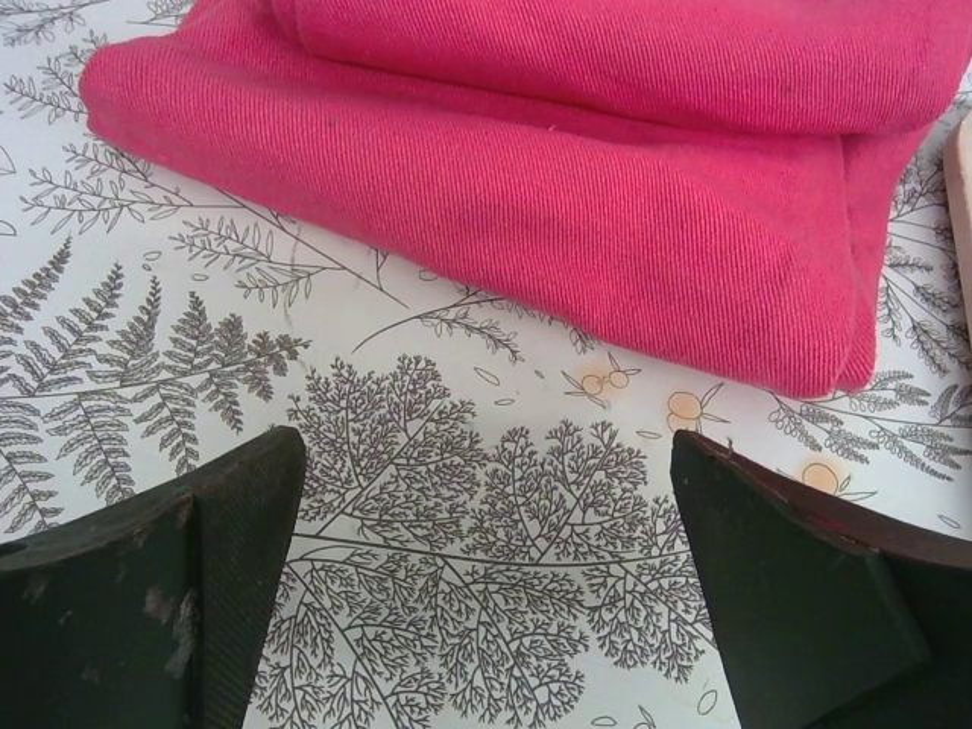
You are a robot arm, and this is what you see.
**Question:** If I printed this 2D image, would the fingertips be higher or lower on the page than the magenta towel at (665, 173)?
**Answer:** In the 2D image, the fingertips appear lower than the magenta towel at (665, 173).

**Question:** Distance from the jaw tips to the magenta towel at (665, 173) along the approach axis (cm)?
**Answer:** Looks like 7.9 cm.

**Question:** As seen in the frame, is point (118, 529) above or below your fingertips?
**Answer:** Point (118, 529) appears below the fingertips in the frame.

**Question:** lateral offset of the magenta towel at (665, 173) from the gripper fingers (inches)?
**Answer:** That's 2.1 in to the right.

